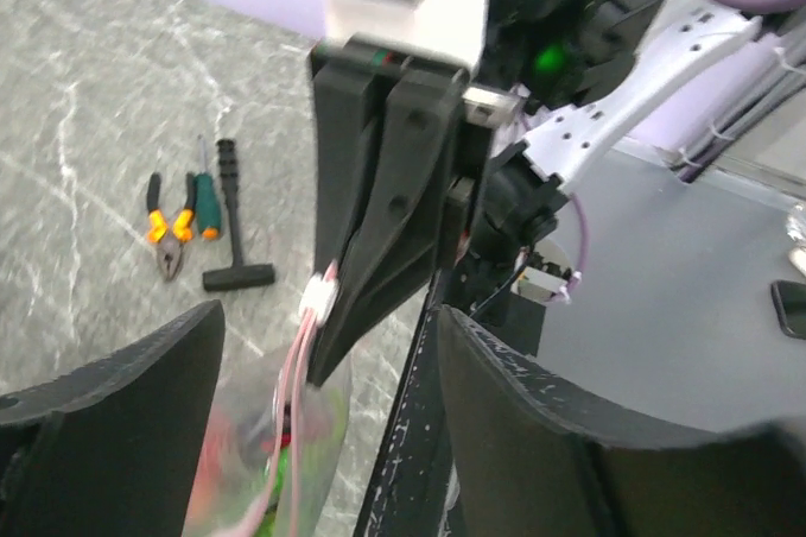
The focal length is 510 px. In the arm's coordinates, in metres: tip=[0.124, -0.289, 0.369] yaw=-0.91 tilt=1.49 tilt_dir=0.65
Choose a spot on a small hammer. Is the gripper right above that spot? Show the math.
Small hammer: pixel (243, 276)
Where the gripper would land: (287, 503)
Offset right in the image ≈ -0.062 m
Offset up in the image ≈ 0.207 m
Image right, in the arm's axes = (cos(yaw), sin(yaw)) = (cos(-0.91), sin(-0.91)) = (0.614, -0.790)
Image up, in the arm's axes = (-sin(yaw), cos(yaw)) = (0.790, 0.614)
Move = offset right × image right + offset up × image up = -0.062 × (0.614, -0.790) + 0.207 × (0.790, 0.614) = (0.125, 0.176) m
Goal = tip + move = (0.124, -0.289) + (0.125, 0.176) = (0.249, -0.113) m
Distance to move = √(0.125² + 0.176²) = 0.216 m
Lined up (within 0.02 m)? 0.216 ≥ 0.02, so no
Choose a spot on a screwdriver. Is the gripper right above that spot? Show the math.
Screwdriver: pixel (208, 207)
Where the gripper would land: (287, 503)
Offset right in the image ≈ -0.110 m
Offset up in the image ≈ 0.287 m
Image right, in the arm's axes = (cos(yaw), sin(yaw)) = (cos(-0.91), sin(-0.91)) = (0.614, -0.790)
Image up, in the arm's axes = (-sin(yaw), cos(yaw)) = (0.790, 0.614)
Move = offset right × image right + offset up × image up = -0.110 × (0.614, -0.790) + 0.287 × (0.790, 0.614) = (0.159, 0.263) m
Goal = tip + move = (0.124, -0.289) + (0.159, 0.263) = (0.283, -0.026) m
Distance to move = √(0.159² + 0.263²) = 0.307 m
Lined up (within 0.02 m)? 0.307 ≥ 0.02, so no
